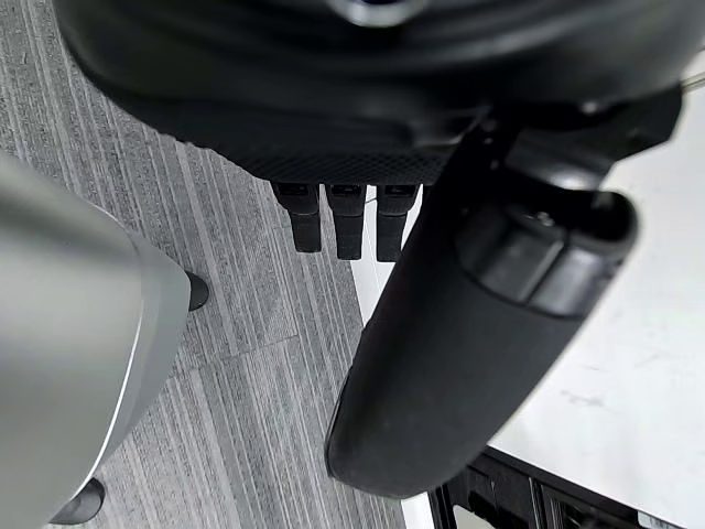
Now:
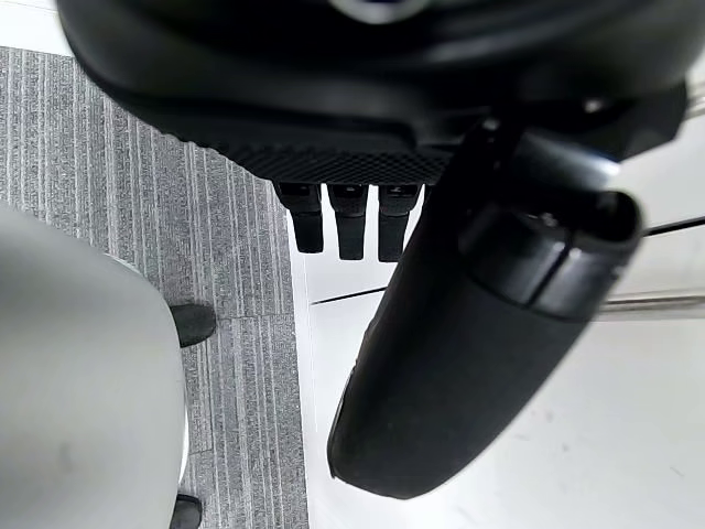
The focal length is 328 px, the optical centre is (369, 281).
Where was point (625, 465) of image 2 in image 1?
[689, 179]
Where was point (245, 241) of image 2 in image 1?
hidden
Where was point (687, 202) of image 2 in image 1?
out of view
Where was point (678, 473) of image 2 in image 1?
out of view
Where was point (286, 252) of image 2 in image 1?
hidden
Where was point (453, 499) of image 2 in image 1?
hidden
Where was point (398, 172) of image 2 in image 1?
on the gripper
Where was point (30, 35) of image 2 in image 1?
out of view
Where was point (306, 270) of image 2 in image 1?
hidden
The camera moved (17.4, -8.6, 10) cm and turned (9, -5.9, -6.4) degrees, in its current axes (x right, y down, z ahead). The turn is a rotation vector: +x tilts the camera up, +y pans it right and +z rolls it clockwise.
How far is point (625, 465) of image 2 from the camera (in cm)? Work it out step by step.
Same point in image 1: (689, 179)
Lens distortion: small
With the camera's turn undone = (689, 179) rotated by (-9, 5.9, 6.4) degrees = (759, 266)
Disparity in y = 266 − 465 = -199 px
Pixels from centre = 266 − 281 = -15 px
Depth = (focal length × move down − pixels from centre × move ahead) / disparity = (328 × (-8.6) − (-15) × 10) / (-199) = (-2820.8 − (-150)) / (-199) = -2670.8 / (-199) = 13.4 cm
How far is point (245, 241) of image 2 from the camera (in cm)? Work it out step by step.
Same point in image 1: hidden, so can't triangulate
Depth ≈ 59.4 cm
